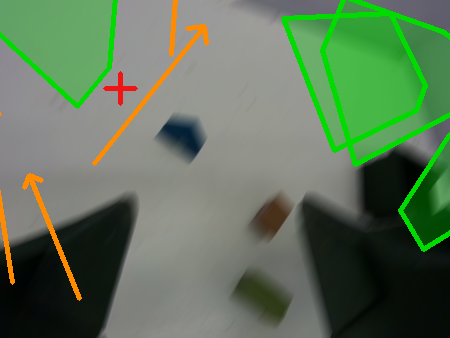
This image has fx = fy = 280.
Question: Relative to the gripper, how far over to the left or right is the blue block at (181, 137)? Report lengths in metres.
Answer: 0.050m to the left

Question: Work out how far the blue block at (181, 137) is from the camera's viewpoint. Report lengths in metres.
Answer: 0.338m

